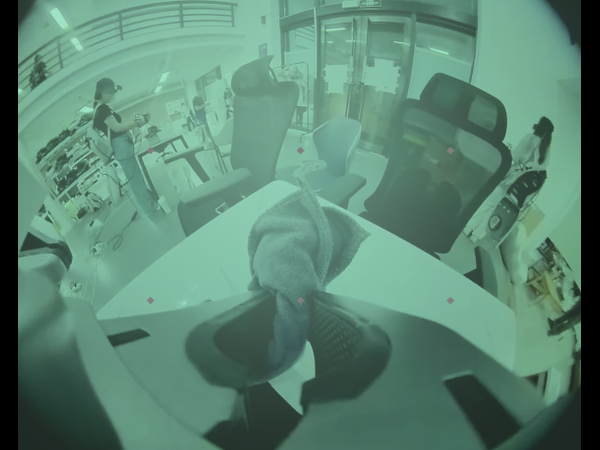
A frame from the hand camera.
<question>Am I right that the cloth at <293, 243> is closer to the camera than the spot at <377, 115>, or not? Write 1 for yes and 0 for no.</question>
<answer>1</answer>
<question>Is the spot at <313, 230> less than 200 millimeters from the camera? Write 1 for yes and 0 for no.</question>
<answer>1</answer>
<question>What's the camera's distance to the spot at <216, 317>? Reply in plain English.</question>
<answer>60 millimeters from the camera.</answer>
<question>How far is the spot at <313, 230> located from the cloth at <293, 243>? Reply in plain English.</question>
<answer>My estimate is 16 millimeters.</answer>
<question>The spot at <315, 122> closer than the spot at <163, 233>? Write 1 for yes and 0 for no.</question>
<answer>0</answer>
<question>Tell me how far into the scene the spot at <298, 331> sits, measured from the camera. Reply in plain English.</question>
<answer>About 84 millimeters.</answer>
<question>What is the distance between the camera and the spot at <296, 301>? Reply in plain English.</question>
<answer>84 millimeters, roughly.</answer>
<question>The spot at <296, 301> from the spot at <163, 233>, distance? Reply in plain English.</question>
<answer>The distance is about 1812 millimeters.</answer>
